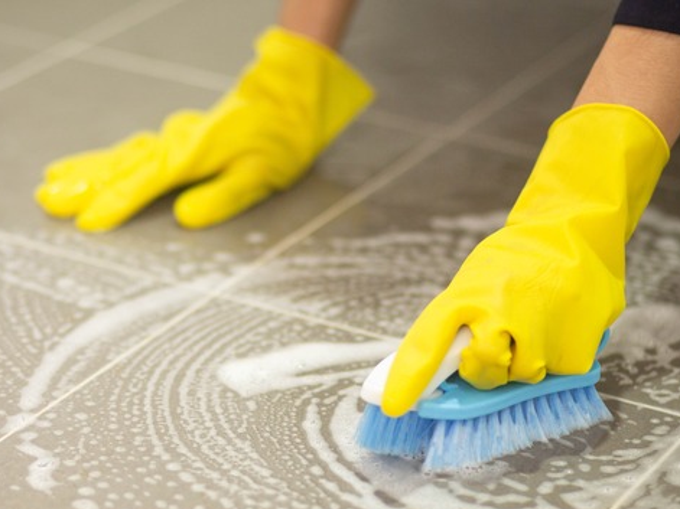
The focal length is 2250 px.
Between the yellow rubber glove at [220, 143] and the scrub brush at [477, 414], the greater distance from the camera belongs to the yellow rubber glove.
